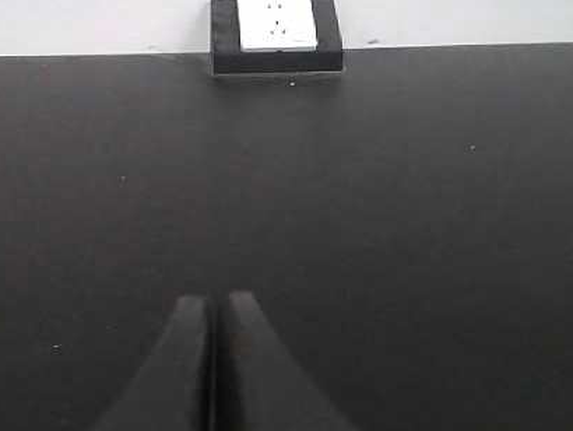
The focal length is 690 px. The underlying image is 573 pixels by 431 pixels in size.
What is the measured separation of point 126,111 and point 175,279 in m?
0.29

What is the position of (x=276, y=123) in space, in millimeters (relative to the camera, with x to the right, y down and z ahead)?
(-10, -86, 641)

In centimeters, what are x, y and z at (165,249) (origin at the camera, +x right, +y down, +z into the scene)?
(-7.8, 2.2, 44.4)

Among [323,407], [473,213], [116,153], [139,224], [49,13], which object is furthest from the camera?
[49,13]

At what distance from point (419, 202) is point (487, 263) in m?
0.08

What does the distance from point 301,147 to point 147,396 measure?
51.6 cm

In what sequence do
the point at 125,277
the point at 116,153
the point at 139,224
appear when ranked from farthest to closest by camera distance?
the point at 116,153
the point at 139,224
the point at 125,277

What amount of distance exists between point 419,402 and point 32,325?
0.672ft

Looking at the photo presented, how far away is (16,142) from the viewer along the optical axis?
1.923 feet

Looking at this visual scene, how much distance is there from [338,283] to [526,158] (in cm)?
24.9

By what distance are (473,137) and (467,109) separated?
0.07 metres

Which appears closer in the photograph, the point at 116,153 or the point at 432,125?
the point at 116,153

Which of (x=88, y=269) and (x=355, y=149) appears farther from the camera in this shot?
(x=355, y=149)

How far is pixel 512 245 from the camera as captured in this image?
46.7 centimetres

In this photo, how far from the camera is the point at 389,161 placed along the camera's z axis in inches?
22.63

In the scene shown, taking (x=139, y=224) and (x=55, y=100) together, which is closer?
(x=139, y=224)

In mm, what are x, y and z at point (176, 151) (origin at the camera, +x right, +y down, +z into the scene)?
(-93, -54, 579)

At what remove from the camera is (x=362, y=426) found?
325 mm

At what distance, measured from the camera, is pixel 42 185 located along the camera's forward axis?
515 mm

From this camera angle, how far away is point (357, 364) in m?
0.36

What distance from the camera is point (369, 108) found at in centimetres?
67.9

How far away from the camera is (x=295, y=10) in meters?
0.79

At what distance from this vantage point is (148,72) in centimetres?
76.6
